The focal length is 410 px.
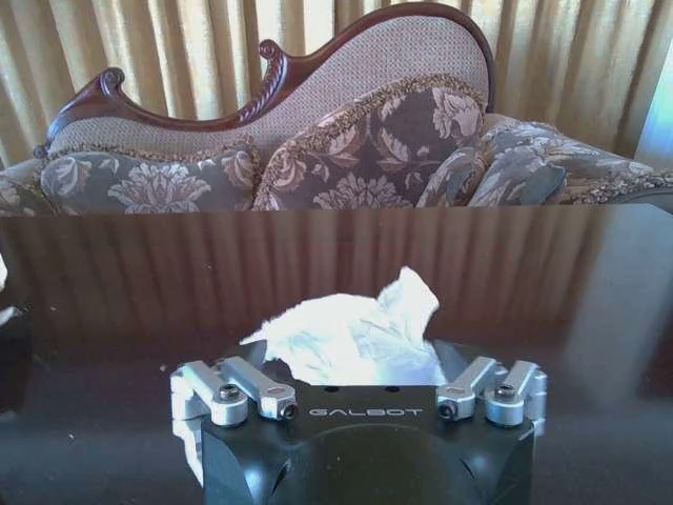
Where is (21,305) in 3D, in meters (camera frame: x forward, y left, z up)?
(0.280, 0.214, -0.035)

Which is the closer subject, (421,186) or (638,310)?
(638,310)

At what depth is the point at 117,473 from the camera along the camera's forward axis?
173 millimetres

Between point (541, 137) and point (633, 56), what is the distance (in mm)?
1341

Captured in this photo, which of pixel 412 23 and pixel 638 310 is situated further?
pixel 412 23

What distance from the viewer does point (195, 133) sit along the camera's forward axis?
1485 mm

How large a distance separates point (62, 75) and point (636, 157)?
261.2 centimetres

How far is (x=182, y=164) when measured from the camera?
4.426ft

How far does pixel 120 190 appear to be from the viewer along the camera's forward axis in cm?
130.5

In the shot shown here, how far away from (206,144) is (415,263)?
1.316 meters

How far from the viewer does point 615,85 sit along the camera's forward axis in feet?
6.613

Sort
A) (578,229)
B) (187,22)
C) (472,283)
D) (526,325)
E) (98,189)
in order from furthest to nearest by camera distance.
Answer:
(187,22) → (98,189) → (578,229) → (472,283) → (526,325)

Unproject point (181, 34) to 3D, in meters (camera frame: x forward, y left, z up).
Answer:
(1.855, 0.689, 1.006)

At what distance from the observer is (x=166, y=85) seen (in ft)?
6.368

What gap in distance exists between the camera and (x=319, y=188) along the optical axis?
4.232 ft

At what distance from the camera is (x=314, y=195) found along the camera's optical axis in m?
1.290

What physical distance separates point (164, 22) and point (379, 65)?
1086 mm
